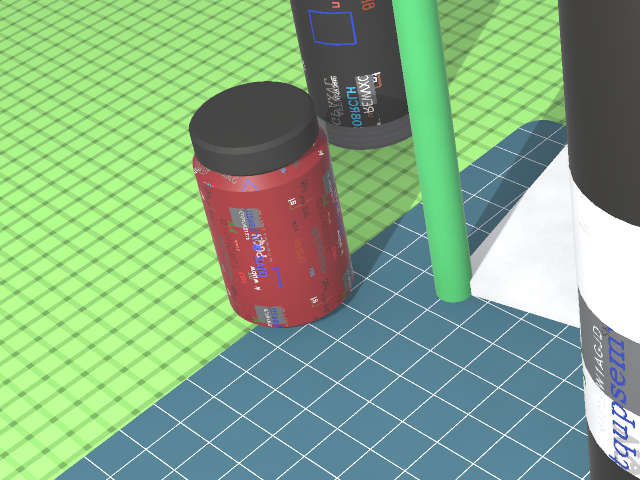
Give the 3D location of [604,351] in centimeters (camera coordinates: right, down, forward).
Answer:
(9.7, 3.8, 46.4)

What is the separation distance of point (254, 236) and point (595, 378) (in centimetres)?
18.3

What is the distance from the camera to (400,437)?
57.6 centimetres

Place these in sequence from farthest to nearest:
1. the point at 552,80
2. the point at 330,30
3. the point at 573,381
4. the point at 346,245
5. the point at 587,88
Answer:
the point at 552,80 > the point at 330,30 > the point at 346,245 > the point at 573,381 > the point at 587,88

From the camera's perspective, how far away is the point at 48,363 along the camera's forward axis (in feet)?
2.148

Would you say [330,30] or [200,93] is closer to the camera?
[330,30]

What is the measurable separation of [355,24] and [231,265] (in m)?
0.158

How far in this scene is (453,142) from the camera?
0.589m

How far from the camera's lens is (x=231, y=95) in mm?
614

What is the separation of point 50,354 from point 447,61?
30.2 centimetres

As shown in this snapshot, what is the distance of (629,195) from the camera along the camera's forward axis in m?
0.410

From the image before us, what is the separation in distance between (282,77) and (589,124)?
436mm

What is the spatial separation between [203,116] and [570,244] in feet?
0.601

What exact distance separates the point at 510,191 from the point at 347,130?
0.102 meters

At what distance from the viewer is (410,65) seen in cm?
56.2

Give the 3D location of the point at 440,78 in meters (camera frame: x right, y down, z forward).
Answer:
(0.050, -0.067, 0.567)

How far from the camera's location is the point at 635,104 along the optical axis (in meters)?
0.388

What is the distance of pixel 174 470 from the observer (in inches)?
22.96

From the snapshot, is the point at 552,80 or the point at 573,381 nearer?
the point at 573,381

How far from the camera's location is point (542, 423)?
0.569m

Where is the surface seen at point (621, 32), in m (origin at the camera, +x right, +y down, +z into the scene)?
(0.083, -0.057, 0.377)

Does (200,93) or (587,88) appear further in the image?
(200,93)

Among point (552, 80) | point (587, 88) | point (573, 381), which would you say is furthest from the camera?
point (552, 80)
